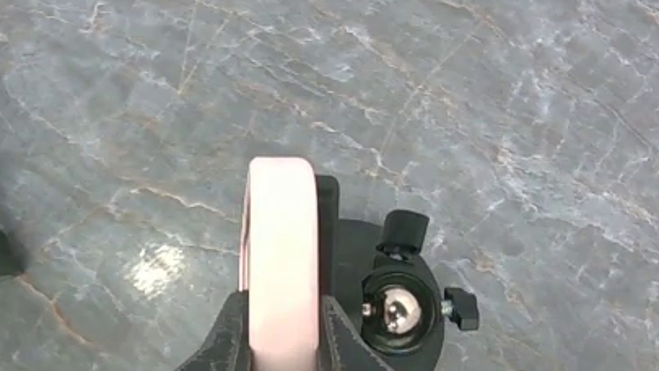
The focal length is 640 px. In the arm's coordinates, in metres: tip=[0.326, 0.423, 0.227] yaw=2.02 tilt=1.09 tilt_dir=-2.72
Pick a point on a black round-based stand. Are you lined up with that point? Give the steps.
Black round-based stand: at (357, 240)
Where the gripper would land, going straight down: (290, 309)
Gap right in the image ≈ 0.046 m
Gap up in the image ≈ 0.057 m
Image right, in the arm's axes = (cos(yaw), sin(yaw)) = (cos(2.02), sin(2.02)) = (-0.434, 0.901)
Image up, in the arm's axes = (-sin(yaw), cos(yaw)) = (-0.901, -0.434)
Move = gap right × image right + gap up × image up = 0.046 × (-0.434, 0.901) + 0.057 × (-0.901, -0.434) = (-0.071, 0.017) m
Target = tip + move = (0.326, 0.423) + (-0.071, 0.017) = (0.255, 0.440) m
Distance to move = √((-0.071)² + 0.017²) = 0.073 m
Lined up (within 0.02 m)? 0.073 ≥ 0.02, so no
